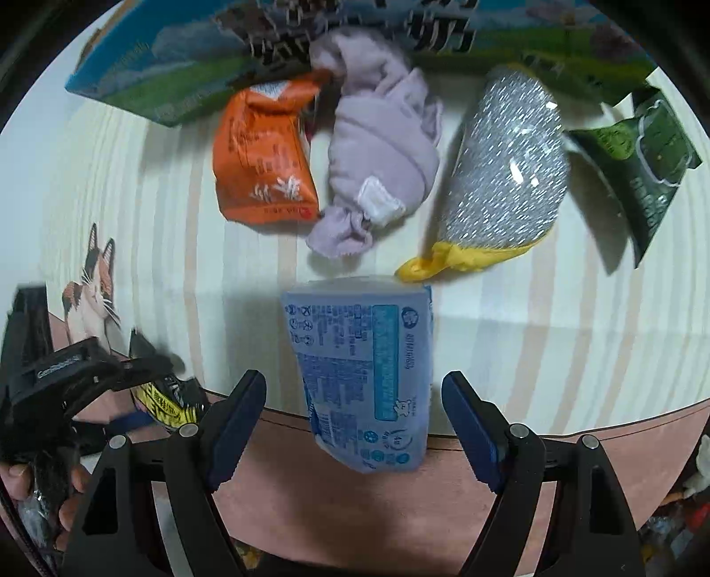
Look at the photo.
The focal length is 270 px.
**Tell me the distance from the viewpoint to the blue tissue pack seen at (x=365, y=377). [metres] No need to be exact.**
It's roughly 0.09m from the lens.

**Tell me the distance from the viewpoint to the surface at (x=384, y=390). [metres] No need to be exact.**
It's roughly 0.09m from the lens.

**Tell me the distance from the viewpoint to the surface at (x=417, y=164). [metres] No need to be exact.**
It's roughly 0.10m from the lens.

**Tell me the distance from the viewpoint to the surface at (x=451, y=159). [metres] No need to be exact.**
It's roughly 0.12m from the lens.

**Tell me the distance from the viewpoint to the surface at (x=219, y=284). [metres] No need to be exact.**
It's roughly 0.17m from the lens.

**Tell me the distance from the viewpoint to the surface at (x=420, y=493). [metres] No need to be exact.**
It's roughly 0.15m from the lens.

